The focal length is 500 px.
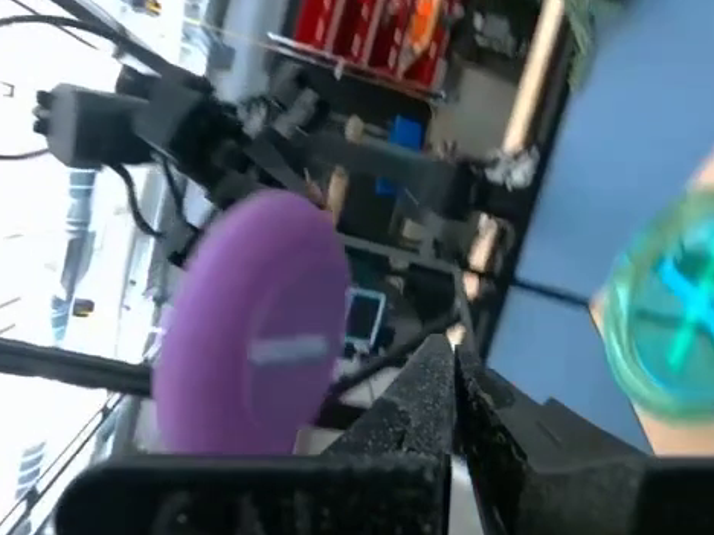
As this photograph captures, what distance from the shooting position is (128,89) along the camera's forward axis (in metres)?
0.413

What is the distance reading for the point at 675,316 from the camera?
12.97 inches

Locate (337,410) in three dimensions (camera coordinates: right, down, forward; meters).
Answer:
(-0.026, 0.204, 0.705)

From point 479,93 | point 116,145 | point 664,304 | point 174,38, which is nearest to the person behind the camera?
point 664,304

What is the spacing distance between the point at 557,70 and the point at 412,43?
2.421 meters

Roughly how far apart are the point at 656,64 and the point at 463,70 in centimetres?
330.1

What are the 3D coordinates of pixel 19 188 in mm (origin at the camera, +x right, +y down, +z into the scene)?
(-2271, -536, 3488)

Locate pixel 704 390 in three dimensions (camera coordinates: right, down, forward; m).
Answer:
(0.217, 0.077, 0.291)

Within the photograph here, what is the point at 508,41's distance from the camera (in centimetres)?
254.9

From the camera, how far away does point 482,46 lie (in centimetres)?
267.7

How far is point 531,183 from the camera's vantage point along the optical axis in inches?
26.36

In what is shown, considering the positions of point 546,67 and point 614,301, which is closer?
point 614,301

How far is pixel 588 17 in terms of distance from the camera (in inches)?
23.19

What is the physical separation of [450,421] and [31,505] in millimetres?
4544

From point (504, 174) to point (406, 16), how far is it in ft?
10.264

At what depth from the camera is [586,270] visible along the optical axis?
516 mm

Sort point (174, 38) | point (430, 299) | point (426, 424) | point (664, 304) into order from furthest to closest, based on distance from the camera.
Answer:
1. point (174, 38)
2. point (430, 299)
3. point (664, 304)
4. point (426, 424)

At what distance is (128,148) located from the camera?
39.6 centimetres

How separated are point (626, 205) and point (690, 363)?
21.5 centimetres

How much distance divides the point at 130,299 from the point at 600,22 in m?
4.298

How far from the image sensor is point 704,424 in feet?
0.958

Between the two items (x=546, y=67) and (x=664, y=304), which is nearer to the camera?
(x=664, y=304)

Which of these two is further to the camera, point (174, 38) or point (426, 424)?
point (174, 38)
